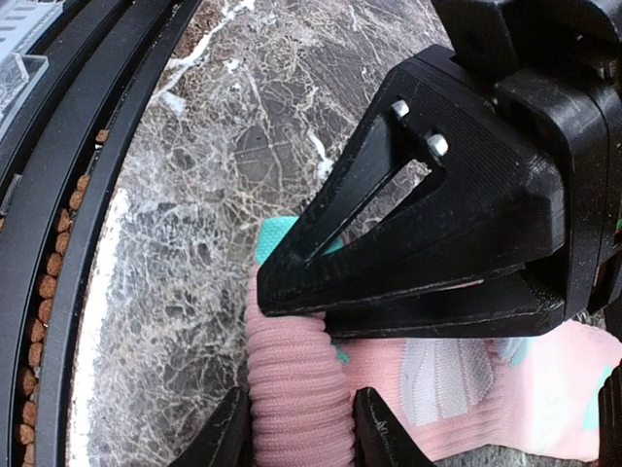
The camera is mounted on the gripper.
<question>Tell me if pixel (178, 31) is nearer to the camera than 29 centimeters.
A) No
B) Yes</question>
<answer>B</answer>
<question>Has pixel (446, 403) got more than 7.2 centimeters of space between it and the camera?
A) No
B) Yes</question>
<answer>B</answer>
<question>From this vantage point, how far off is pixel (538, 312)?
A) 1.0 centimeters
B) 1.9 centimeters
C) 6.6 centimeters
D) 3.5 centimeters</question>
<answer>C</answer>
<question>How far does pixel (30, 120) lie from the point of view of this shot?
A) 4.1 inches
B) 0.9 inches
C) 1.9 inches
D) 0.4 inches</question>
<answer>A</answer>
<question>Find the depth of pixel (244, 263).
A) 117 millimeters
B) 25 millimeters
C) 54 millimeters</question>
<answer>A</answer>
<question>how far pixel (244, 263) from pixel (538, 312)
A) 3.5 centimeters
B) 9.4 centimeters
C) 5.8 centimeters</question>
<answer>B</answer>
